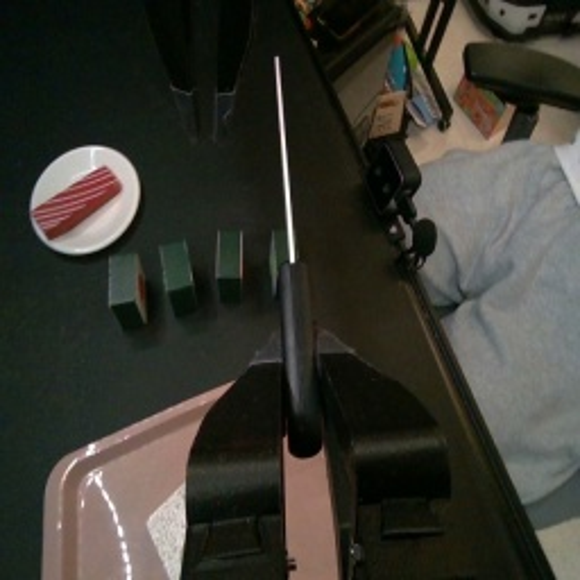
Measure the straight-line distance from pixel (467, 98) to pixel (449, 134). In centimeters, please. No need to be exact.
Looks like 8 cm.
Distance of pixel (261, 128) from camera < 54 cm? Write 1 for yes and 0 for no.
1
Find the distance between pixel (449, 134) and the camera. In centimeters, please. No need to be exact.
About 92 cm.
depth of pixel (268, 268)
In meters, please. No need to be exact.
Close to 0.33 m.
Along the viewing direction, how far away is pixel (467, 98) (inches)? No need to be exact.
Roughly 36 in from the viewpoint.
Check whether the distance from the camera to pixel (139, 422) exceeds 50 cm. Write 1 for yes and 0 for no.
0
